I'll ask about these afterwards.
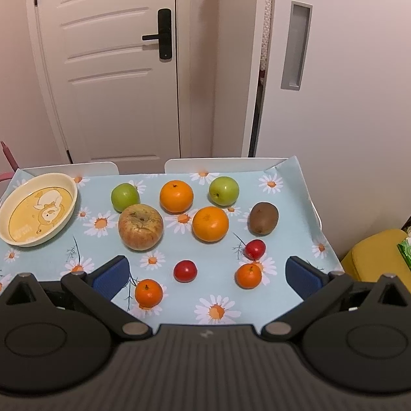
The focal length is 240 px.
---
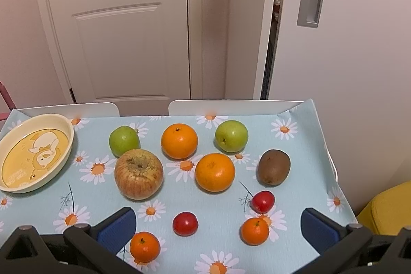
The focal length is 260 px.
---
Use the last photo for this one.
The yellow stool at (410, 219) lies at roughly 68 centimeters from the camera.
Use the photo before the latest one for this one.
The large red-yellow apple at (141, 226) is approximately 7 centimeters in width.
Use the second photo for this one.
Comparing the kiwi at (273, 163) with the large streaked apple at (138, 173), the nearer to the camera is the large streaked apple.
